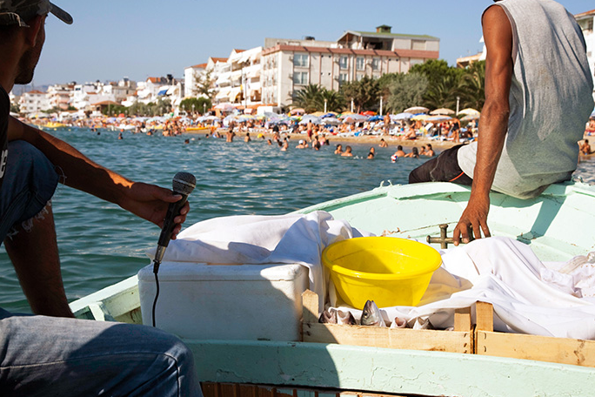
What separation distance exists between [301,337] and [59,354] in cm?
75

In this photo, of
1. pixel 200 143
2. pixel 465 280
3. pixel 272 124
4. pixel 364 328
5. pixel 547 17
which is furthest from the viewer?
pixel 272 124

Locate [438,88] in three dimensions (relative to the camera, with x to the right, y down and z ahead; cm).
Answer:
(1313, -1023, 4921)

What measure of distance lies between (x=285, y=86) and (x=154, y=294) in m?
65.3

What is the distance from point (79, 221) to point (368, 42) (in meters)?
67.4

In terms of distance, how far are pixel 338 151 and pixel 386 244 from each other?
26.2 m

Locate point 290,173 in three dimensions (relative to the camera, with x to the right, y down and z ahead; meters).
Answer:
(-0.21, -0.81, 17.43)

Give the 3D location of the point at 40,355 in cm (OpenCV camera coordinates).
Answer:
(-52, 32, 110)

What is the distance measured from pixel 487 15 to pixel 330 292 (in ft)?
5.15

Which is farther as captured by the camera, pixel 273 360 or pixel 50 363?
pixel 273 360

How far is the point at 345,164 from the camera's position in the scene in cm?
2206

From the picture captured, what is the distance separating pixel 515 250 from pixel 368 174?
651 inches

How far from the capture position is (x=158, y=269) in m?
1.66

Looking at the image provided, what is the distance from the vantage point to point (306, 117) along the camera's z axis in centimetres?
4924

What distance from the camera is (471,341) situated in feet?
5.12

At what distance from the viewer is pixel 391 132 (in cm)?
4256

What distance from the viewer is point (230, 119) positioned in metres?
60.1

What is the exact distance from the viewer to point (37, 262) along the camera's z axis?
1.72 m

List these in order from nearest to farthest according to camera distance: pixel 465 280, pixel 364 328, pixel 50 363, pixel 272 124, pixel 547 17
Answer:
pixel 50 363, pixel 364 328, pixel 465 280, pixel 547 17, pixel 272 124

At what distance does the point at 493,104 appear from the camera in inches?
96.9

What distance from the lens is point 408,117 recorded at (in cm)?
4493

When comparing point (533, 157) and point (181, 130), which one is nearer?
point (533, 157)

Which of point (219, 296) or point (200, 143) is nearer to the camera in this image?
point (219, 296)
